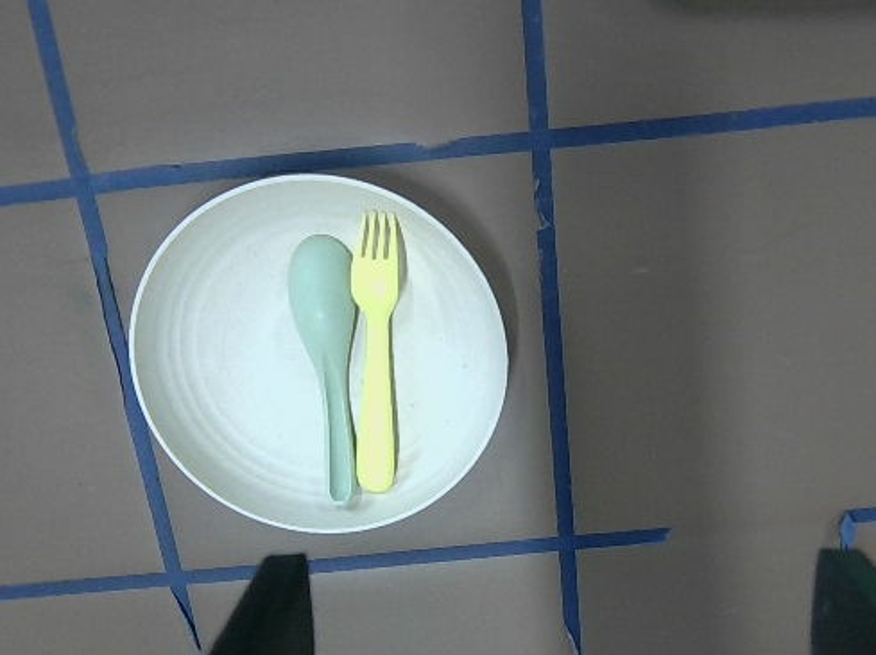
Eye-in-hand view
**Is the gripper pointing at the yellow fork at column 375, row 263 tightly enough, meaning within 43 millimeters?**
Nope

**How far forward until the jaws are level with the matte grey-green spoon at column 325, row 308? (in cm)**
About 28.6 centimeters

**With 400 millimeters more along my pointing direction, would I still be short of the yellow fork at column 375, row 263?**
Nope

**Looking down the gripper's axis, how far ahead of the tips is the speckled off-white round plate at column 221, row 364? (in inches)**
About 11.9 inches

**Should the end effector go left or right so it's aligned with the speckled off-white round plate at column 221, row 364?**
Left

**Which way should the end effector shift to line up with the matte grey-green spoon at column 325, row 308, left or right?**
Left

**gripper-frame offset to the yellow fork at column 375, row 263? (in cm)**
8.2 centimeters left / 3.5 centimeters up / 28.3 centimeters forward

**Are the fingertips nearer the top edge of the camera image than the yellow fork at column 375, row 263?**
Nope

